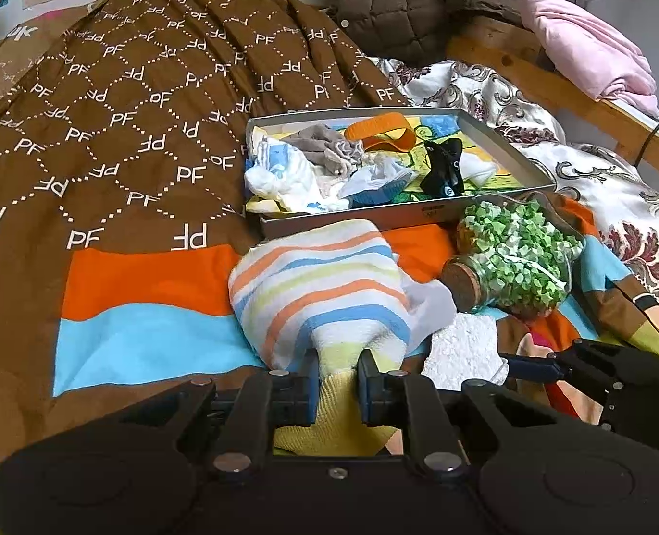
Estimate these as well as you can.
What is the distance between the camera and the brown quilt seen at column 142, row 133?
14.9 inches.
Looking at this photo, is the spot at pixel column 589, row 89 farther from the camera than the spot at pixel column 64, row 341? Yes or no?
Yes.
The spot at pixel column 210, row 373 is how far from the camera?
8.3 inches.
